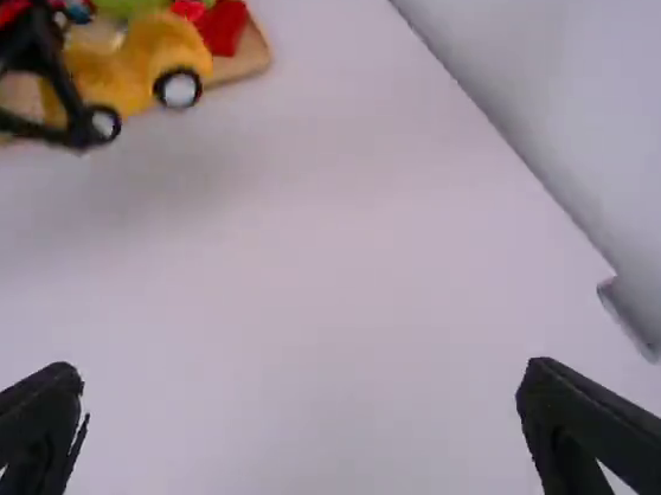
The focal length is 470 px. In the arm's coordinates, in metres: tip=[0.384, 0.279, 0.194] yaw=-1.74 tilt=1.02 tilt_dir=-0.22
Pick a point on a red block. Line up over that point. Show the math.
Red block: at (224, 26)
Going straight down, the gripper lands at: (276, 469)
Gap right in the image ≈ -0.063 m
Gap up in the image ≈ 0.389 m
Image right, in the arm's axes = (cos(yaw), sin(yaw)) = (cos(-1.74), sin(-1.74)) = (-0.168, -0.986)
Image up, in the arm's axes = (-sin(yaw), cos(yaw)) = (0.986, -0.168)
Move = gap right × image right + gap up × image up = -0.063 × (-0.168, -0.986) + 0.389 × (0.986, -0.168) = (0.394, -0.003) m
New position = tip + move = (0.384, 0.279) + (0.394, -0.003) = (0.778, 0.276) m
Distance to move = √(0.394² + (-0.003)²) = 0.394 m
Lined up before the move (within 0.02 m)? 0.394 ≥ 0.02, so no
